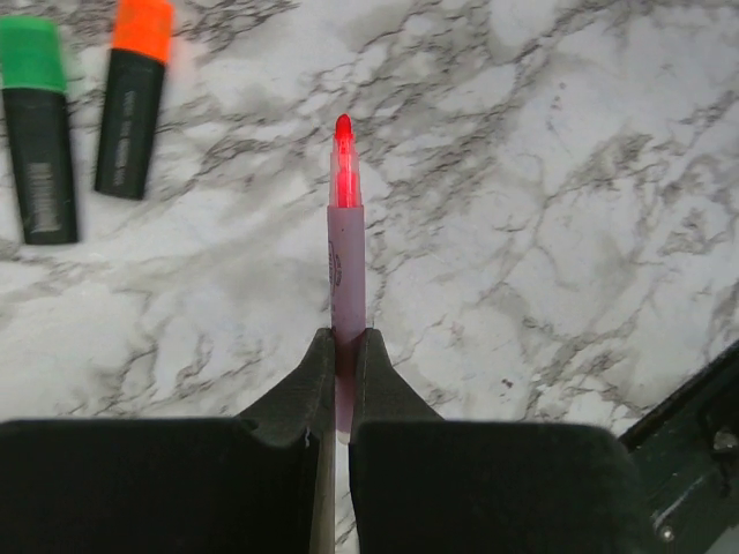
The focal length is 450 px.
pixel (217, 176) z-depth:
0.256 metres
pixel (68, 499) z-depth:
0.031 metres
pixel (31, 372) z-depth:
0.222 metres
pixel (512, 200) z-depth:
0.329 metres
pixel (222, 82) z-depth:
0.258 metres
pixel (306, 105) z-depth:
0.276 metres
